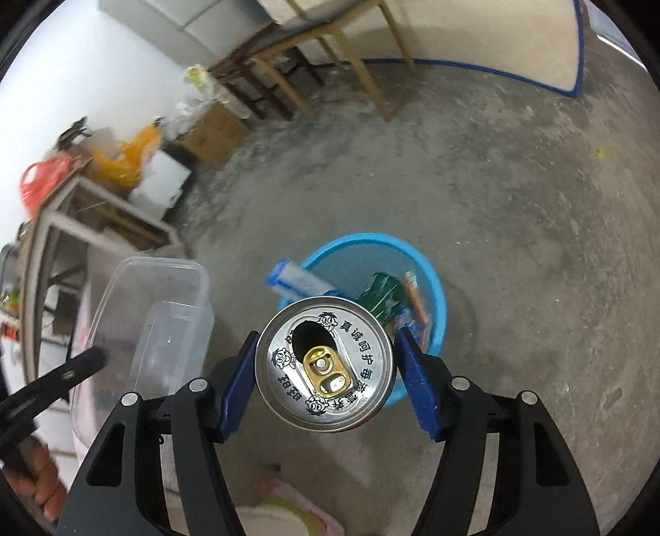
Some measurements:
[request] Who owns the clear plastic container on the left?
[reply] Can't tell from the photo.
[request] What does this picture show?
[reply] A black gripper with blue pads holds an opened drink can above a blue basket of discarded items on a grey concrete floor, with a clear plastic container and wooden furniture nearby.
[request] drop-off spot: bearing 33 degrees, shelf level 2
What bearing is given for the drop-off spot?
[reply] 33 degrees
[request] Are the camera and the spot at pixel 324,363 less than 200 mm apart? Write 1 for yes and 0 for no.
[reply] 1
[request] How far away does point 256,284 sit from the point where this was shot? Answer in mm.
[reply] The depth of point 256,284 is 776 mm.
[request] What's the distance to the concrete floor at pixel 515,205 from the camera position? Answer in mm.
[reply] From where the picture was taken, the concrete floor at pixel 515,205 is about 458 mm away.
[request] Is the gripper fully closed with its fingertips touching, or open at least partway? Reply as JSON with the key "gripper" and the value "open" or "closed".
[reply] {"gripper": "open"}
